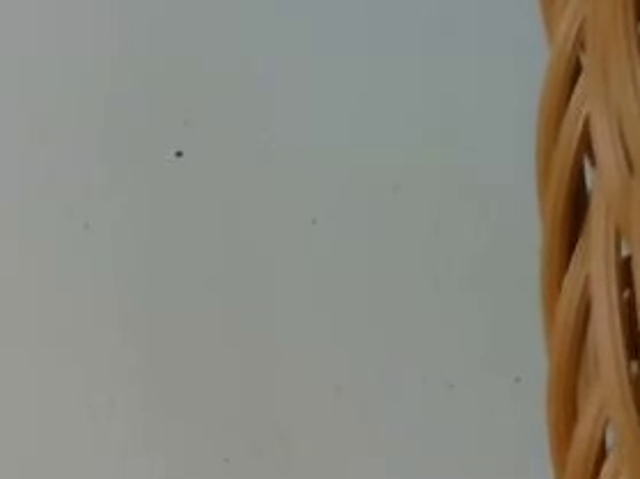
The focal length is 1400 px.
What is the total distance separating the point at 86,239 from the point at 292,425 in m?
0.058

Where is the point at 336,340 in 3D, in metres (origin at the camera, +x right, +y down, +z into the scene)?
(0.003, 0.022, 0.300)

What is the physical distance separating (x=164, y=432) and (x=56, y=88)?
0.074 metres

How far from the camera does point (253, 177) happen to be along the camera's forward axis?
0.987 ft

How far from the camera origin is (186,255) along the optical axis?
29.1 centimetres

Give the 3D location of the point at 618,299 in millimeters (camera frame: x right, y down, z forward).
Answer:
(25, 5, 120)

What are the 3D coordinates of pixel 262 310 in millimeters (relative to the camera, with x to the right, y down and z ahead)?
(-12, 15, 295)

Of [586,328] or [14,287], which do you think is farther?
[14,287]

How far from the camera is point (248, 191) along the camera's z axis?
0.984 ft

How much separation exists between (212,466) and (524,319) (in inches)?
3.22

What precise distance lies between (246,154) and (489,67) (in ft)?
0.219

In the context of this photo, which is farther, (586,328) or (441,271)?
(441,271)

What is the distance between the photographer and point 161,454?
0.281 m

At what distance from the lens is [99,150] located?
28.9 cm

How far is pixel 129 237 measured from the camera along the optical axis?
28.8cm

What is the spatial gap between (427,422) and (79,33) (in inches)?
4.40

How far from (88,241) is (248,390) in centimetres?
4.5

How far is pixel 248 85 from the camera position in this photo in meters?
0.305

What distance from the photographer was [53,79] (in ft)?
0.946

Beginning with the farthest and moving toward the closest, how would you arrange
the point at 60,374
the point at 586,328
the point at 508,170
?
the point at 508,170 > the point at 60,374 > the point at 586,328

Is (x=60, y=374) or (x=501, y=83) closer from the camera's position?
(x=60, y=374)

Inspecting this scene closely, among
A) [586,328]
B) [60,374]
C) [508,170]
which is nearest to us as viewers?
[586,328]

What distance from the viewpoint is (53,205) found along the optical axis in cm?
28.3
